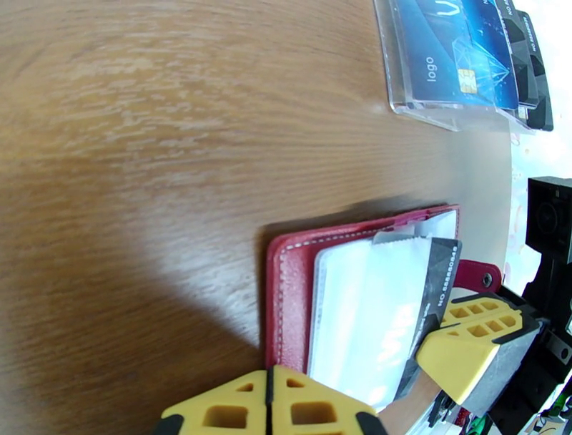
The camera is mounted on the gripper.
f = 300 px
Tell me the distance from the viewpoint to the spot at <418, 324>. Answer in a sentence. The spot at <418, 324> appears at a camera distance of 110 mm.
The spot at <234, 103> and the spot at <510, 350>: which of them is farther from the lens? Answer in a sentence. For the spot at <234, 103> versus the spot at <510, 350>, the deeper object is the spot at <510, 350>.
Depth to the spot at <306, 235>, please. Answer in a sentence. The spot at <306, 235> appears at a camera distance of 81 mm.
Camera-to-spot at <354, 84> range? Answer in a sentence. Measured from the camera, the spot at <354, 84> is 89 mm away.
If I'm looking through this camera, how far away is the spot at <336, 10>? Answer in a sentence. The spot at <336, 10> lies at roughly 80 mm from the camera.
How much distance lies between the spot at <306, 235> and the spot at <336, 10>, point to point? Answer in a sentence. The 3D distance between the spot at <306, 235> and the spot at <336, 10> comes to 76 mm.
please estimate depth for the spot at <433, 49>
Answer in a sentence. Measured from the camera, the spot at <433, 49> is 94 mm away.
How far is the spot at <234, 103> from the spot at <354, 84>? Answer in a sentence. The spot at <234, 103> and the spot at <354, 84> sit about 47 mm from each other.
